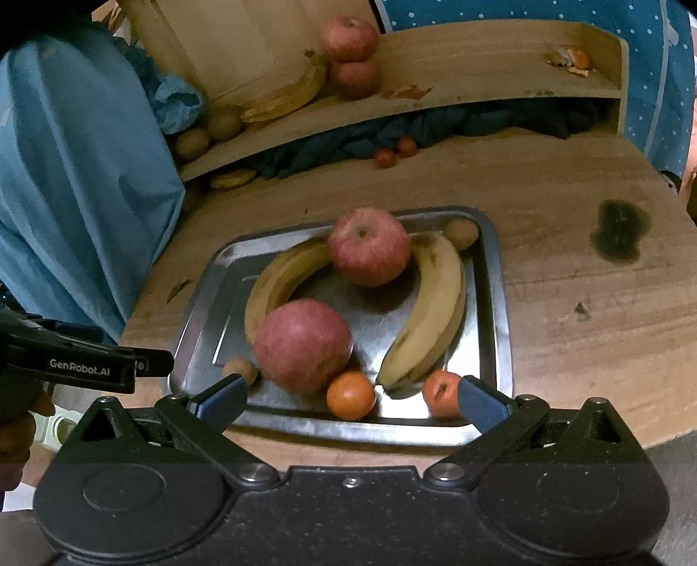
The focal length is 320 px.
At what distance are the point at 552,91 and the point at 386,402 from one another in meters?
0.385

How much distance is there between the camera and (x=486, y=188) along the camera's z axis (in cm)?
30.1

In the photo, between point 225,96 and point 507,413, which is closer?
point 507,413

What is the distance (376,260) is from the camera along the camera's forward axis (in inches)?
9.36

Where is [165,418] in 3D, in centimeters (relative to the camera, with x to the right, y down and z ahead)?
(-4.8, 3.1, 7.1)

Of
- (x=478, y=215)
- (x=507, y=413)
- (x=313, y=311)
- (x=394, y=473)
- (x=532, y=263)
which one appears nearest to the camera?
(x=394, y=473)

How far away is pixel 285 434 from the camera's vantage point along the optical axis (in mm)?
227

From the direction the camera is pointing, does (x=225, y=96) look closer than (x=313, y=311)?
No

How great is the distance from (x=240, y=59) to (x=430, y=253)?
43.3 cm

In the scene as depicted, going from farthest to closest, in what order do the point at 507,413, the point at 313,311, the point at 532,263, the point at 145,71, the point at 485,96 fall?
1. the point at 145,71
2. the point at 485,96
3. the point at 532,263
4. the point at 313,311
5. the point at 507,413

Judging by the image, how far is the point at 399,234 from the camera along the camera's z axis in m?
0.243

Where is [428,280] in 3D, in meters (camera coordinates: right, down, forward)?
(0.054, -0.014, 0.226)

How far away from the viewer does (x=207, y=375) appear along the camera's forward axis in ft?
0.926

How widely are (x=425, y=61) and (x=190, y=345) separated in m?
0.465

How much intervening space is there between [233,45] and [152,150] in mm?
205

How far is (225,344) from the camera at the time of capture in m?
0.297

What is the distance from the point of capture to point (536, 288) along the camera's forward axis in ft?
0.737

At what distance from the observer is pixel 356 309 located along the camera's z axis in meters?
0.271

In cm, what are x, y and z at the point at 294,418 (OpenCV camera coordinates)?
(-4.1, 8.5, 22.2)

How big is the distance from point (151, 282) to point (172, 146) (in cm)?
22.8

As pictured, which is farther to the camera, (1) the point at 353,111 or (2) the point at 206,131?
(2) the point at 206,131

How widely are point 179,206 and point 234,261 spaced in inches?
7.68

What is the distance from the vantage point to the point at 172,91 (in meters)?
0.360
